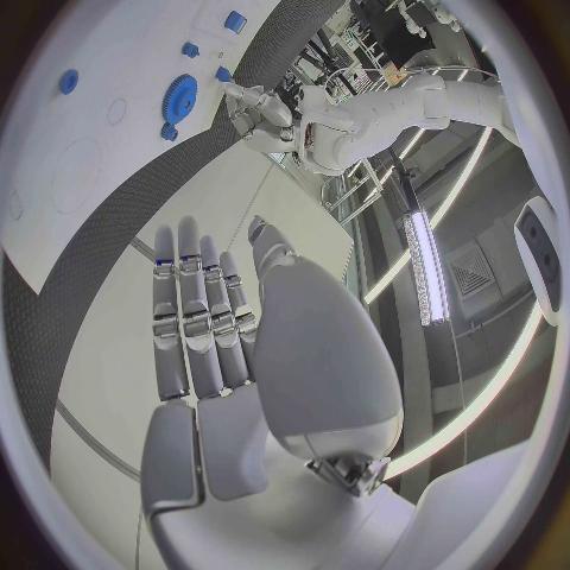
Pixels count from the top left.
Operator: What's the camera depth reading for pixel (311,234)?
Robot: About 134 cm.
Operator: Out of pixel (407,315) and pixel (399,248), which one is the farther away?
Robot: Pixel (399,248).
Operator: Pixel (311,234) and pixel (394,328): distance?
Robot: About 157 cm.
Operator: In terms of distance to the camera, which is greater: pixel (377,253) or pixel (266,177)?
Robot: Pixel (377,253).
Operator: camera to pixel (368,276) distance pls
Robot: About 239 cm.
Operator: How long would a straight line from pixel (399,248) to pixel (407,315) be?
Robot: About 101 cm.
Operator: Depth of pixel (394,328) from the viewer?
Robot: About 180 cm.
